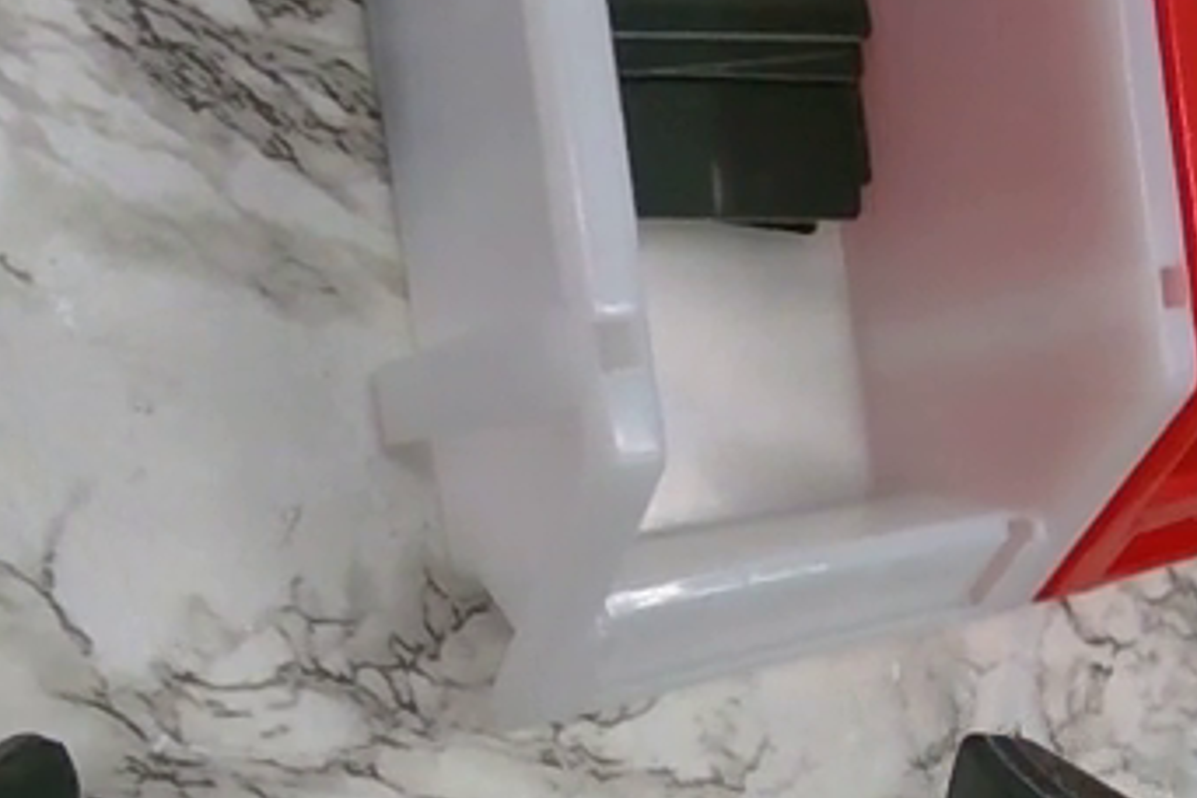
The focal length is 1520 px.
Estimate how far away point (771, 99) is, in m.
0.29
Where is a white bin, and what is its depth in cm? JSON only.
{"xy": [789, 439], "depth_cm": 31.2}
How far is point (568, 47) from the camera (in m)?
0.20
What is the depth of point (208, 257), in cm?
25.4
